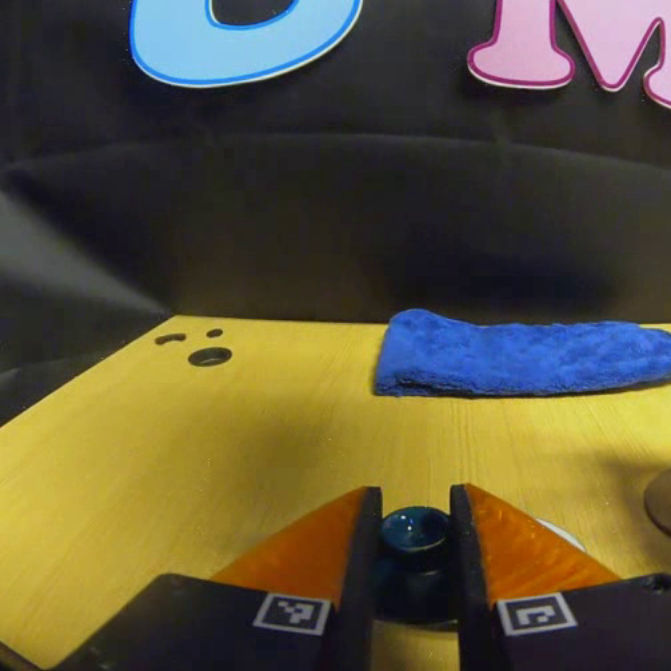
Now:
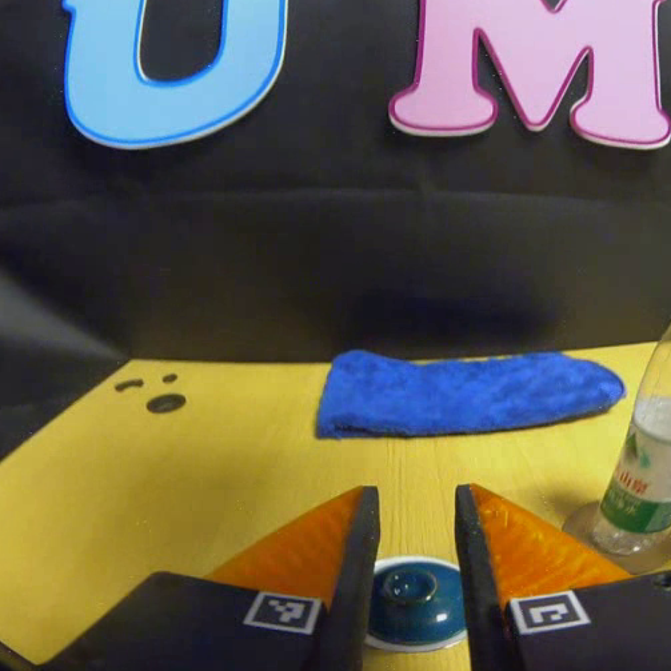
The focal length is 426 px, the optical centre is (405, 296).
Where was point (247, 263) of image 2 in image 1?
[311, 211]
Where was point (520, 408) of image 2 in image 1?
[591, 371]
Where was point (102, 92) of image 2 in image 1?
[169, 34]
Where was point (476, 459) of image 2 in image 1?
[546, 421]
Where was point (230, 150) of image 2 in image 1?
[301, 93]
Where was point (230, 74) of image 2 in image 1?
[305, 19]
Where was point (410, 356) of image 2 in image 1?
[471, 318]
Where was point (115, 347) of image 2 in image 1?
[157, 301]
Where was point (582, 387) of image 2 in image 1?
[653, 353]
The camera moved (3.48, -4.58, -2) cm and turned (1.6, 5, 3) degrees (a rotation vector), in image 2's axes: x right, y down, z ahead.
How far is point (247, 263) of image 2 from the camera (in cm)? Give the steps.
In image 1: (311, 211)
Lens distortion: too large to triangulate
Estimated depth ≈ 48.9 cm
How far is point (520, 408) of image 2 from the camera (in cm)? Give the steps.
In image 1: (591, 371)
Lens distortion: too large to triangulate
Estimated depth ≈ 43.3 cm
